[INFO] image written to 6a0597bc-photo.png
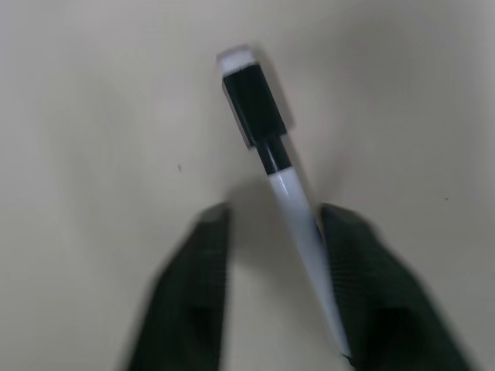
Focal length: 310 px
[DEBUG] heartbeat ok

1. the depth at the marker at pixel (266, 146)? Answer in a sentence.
From the lens, the marker at pixel (266, 146) is about 98 mm away.
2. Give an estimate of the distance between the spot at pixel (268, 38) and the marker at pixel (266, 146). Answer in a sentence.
distance from the spot at pixel (268, 38) to the marker at pixel (266, 146) is roughly 36 mm
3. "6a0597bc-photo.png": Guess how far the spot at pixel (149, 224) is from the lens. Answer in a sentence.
The range from the camera to the spot at pixel (149, 224) is 100 mm.
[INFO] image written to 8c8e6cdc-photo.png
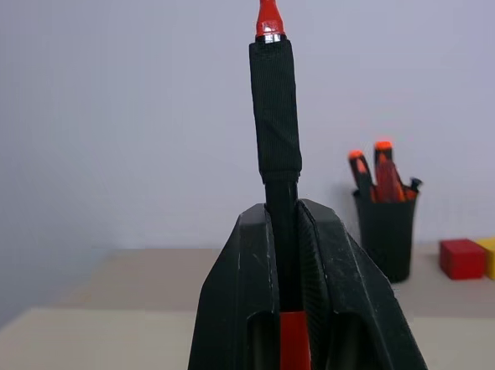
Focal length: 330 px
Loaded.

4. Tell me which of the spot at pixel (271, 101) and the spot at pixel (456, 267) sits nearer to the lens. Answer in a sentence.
For the spot at pixel (271, 101) versus the spot at pixel (456, 267), closer to the camera is the spot at pixel (271, 101).
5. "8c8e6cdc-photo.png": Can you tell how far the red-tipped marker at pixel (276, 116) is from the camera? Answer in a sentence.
The camera is separated from the red-tipped marker at pixel (276, 116) by 94 mm.
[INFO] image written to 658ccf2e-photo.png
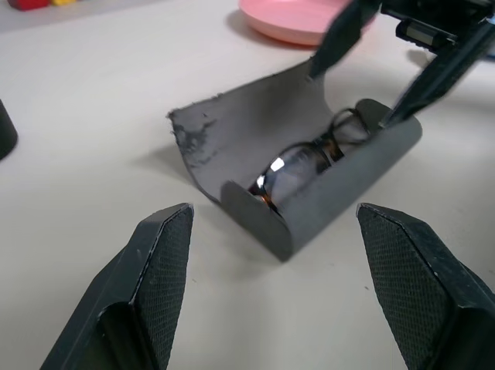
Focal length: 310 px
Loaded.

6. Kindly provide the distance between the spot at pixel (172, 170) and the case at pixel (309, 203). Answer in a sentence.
The Euclidean distance from the spot at pixel (172, 170) to the case at pixel (309, 203) measures 100 mm.
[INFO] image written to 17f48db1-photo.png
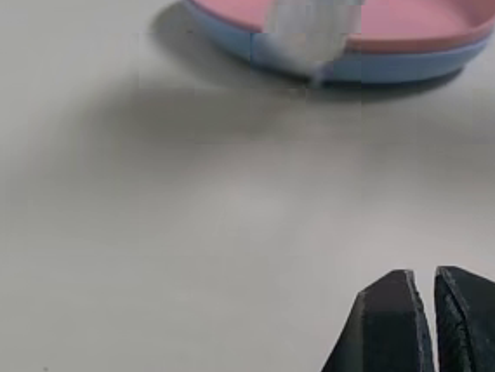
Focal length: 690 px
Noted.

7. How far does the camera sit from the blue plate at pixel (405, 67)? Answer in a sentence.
The blue plate at pixel (405, 67) has a depth from the camera of 368 mm.
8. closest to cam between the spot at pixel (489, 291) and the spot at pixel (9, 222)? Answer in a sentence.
Comparing the spot at pixel (489, 291) with the spot at pixel (9, 222), the nearer to the camera is the spot at pixel (489, 291).
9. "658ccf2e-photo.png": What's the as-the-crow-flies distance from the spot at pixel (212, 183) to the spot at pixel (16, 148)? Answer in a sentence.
A string stretched from the spot at pixel (212, 183) to the spot at pixel (16, 148) would measure 153 mm.
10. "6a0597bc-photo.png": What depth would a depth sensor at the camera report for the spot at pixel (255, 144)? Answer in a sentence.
The photo places the spot at pixel (255, 144) at a depth of 98 mm.
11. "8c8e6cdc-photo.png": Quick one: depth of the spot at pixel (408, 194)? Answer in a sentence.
The spot at pixel (408, 194) has a depth from the camera of 426 mm.
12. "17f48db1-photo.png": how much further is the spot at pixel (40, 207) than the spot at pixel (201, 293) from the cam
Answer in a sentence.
Along the optical axis, the spot at pixel (40, 207) is offset behind the spot at pixel (201, 293) by 40 mm.
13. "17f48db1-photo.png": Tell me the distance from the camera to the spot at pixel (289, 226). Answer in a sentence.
Looking through the camera, the spot at pixel (289, 226) is about 262 mm away.
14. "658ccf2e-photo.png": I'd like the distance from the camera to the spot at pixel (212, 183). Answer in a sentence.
The distance between the lens and the spot at pixel (212, 183) is 203 mm.
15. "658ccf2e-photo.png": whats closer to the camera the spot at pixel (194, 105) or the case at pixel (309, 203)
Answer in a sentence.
Of the spot at pixel (194, 105) and the case at pixel (309, 203), the lower depth value goes to the case at pixel (309, 203).
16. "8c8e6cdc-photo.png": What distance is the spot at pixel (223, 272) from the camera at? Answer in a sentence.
The camera's distance to the spot at pixel (223, 272) comes out to 69 mm.
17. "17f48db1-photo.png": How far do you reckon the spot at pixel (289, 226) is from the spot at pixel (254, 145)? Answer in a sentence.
As the crow flies, the spot at pixel (289, 226) to the spot at pixel (254, 145) is 63 mm.
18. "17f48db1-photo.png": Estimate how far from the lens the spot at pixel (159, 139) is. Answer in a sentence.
The distance from the camera to the spot at pixel (159, 139) is 314 mm.
